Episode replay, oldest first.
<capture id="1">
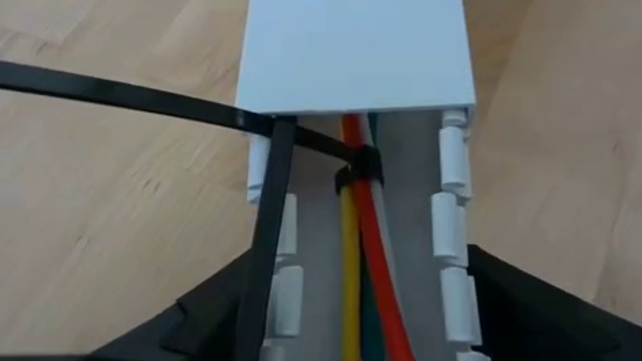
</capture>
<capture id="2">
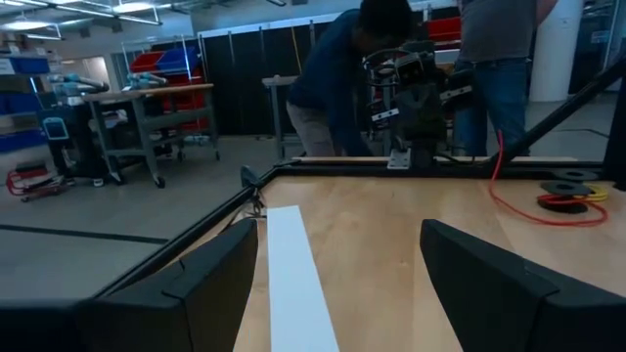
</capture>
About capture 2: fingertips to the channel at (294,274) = 22.7 centimeters
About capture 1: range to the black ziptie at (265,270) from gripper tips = 4.1 centimeters
